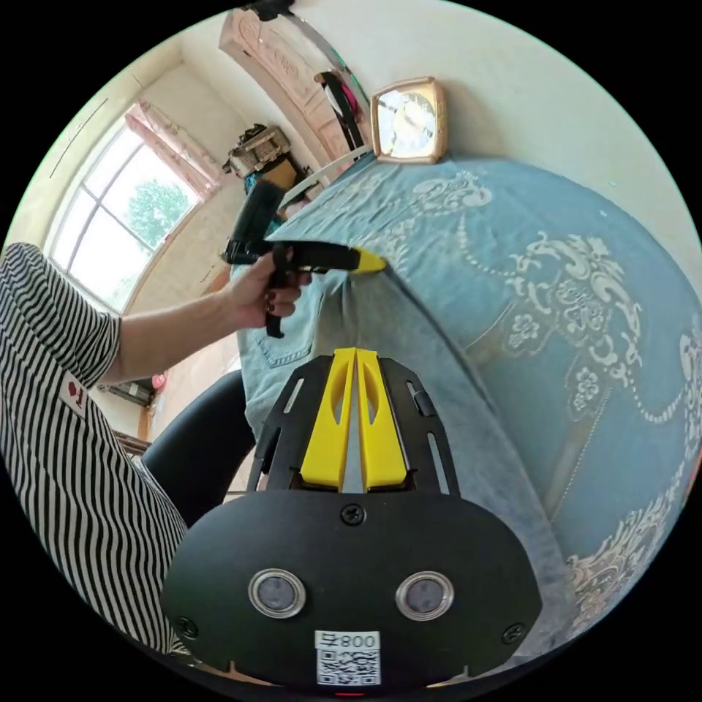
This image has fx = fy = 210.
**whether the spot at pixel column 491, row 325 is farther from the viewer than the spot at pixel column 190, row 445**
no

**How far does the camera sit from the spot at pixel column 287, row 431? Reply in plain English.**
It's roughly 72 millimeters from the lens.

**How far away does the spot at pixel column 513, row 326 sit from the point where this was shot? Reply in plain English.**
Approximately 242 millimeters.

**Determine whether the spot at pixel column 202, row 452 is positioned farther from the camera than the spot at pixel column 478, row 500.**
yes

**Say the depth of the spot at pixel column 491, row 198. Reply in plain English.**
349 millimeters or so.

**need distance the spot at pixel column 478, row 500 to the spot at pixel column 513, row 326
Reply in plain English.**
Roughly 232 millimeters in a straight line.

